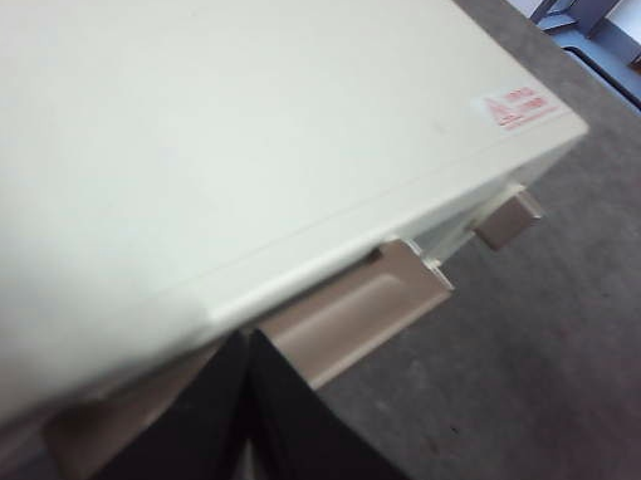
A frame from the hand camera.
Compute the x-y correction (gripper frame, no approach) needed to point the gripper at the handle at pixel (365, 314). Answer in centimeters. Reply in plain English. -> It's 3.6 cm to the right and 2.5 cm down in the gripper's frame.
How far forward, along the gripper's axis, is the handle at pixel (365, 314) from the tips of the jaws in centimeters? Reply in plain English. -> The handle at pixel (365, 314) is 5.4 cm ahead.
